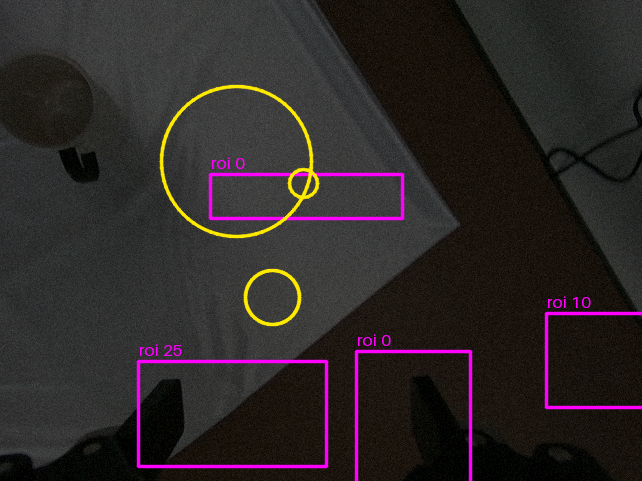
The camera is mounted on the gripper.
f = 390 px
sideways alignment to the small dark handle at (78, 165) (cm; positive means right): -24
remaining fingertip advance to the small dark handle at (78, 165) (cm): 25
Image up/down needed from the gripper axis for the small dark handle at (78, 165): up
